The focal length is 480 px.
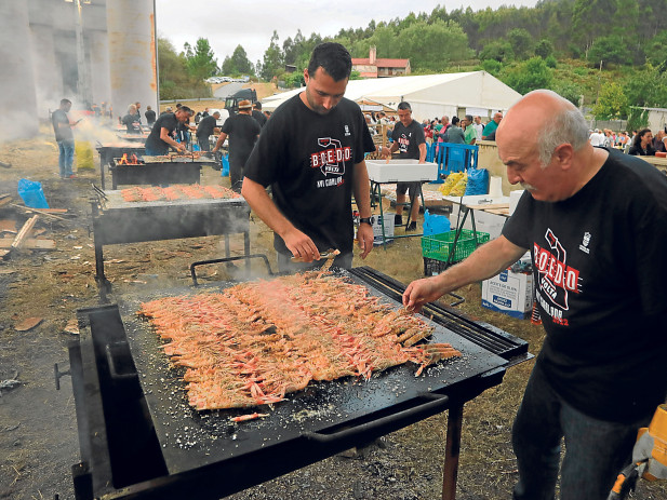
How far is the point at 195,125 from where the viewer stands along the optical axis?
1179 inches

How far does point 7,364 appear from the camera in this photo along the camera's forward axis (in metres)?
5.02

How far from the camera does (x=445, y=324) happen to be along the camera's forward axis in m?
2.62

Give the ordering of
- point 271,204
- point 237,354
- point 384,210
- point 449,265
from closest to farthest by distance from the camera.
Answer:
point 237,354 → point 271,204 → point 449,265 → point 384,210

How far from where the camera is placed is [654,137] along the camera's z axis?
1533 cm

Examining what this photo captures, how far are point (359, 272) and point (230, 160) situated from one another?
9.01 metres

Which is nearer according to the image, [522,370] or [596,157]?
[596,157]

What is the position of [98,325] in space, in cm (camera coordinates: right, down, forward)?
(-131, 42, 273)

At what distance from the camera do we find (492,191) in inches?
309

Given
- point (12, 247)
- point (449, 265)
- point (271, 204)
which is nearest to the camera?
point (271, 204)

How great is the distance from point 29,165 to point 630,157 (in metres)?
22.0

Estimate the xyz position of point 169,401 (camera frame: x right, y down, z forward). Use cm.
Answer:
(-63, 58, 186)

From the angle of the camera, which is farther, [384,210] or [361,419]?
[384,210]

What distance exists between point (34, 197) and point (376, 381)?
450 inches

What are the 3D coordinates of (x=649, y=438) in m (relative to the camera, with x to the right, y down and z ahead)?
(1.18, 0.71, 1.72)

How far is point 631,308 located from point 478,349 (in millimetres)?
743

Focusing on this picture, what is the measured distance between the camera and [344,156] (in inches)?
143

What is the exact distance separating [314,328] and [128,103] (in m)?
29.3

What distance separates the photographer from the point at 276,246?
400 centimetres

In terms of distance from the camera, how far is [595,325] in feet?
5.99

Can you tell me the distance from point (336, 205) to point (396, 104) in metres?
24.0

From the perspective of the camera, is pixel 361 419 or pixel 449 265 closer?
pixel 361 419

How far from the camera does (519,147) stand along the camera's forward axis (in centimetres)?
173
